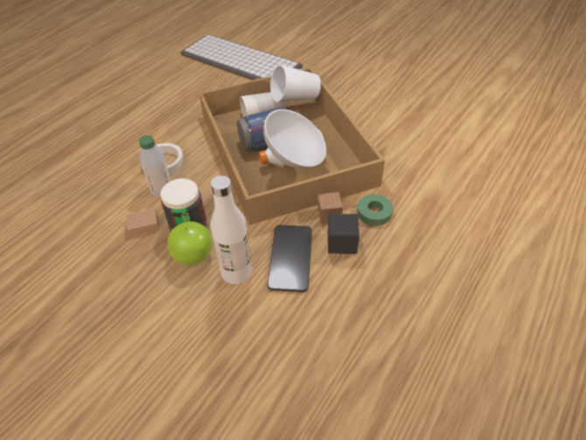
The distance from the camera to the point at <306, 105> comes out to 124.5 centimeters.
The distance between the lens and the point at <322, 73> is 135.0 centimeters.
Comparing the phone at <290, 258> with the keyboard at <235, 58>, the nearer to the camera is the phone.
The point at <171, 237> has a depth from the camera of 86.7 centimeters.
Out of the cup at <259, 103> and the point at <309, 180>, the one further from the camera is the cup at <259, 103>.
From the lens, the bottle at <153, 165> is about 96.9 centimeters away.
